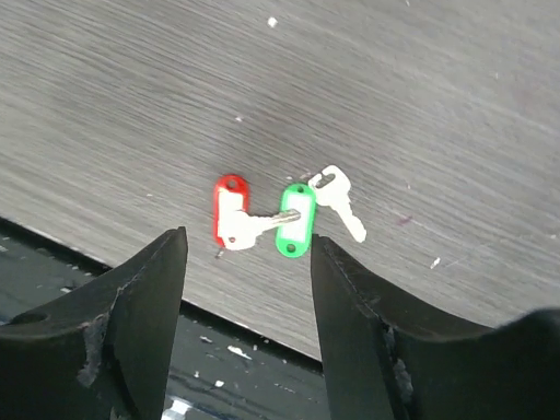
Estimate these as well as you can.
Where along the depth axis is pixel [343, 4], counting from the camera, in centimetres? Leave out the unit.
26

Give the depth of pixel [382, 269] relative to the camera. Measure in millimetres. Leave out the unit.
287

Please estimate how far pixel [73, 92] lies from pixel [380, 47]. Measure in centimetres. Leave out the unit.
20

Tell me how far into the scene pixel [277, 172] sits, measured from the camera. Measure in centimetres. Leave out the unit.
27

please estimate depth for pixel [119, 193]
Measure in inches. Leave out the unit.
11

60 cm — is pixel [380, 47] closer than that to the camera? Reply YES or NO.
YES

